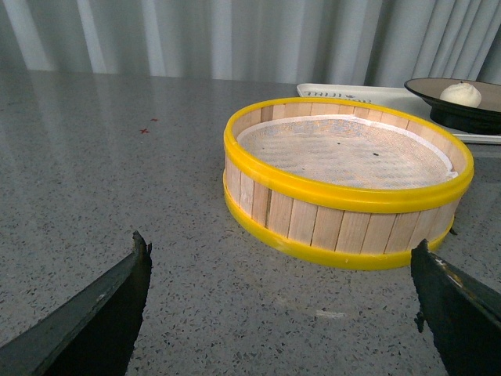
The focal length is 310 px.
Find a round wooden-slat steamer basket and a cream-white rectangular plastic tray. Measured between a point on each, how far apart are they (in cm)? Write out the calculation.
Round wooden-slat steamer basket: at (329, 223), depth ≈ 21.4 cm
Cream-white rectangular plastic tray: at (352, 93), depth ≈ 68.5 cm
Offset across the image ≈ 29.4 cm
Depth offset = 68.5 − 21.4 = 47.1 cm
Straight-line distance = √(offset across the image² + depth offset²) = √(29.4² + 47.1²) = 55.5 cm
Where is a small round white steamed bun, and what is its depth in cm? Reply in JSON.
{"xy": [462, 93], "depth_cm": 48.2}
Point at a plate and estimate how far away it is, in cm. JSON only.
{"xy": [482, 121], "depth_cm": 46.8}
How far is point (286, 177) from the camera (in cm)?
21.5
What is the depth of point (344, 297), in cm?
21.0
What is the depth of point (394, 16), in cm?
66.8
